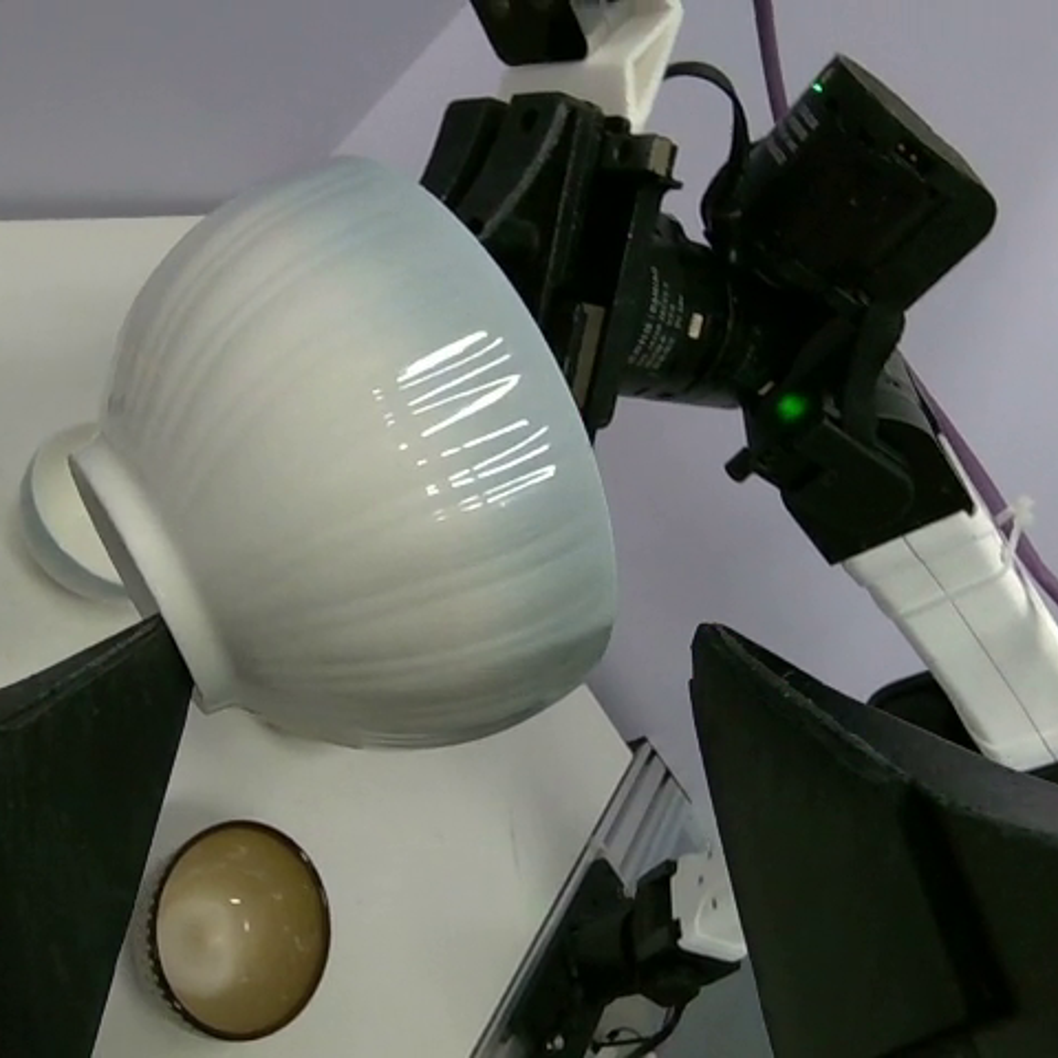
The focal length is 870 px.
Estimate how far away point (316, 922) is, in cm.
50.4
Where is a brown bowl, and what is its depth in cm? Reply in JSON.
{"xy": [241, 913], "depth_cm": 51.5}
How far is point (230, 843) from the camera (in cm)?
49.9
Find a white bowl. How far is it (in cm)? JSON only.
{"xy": [338, 468], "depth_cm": 12.3}
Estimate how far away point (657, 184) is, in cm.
23.0
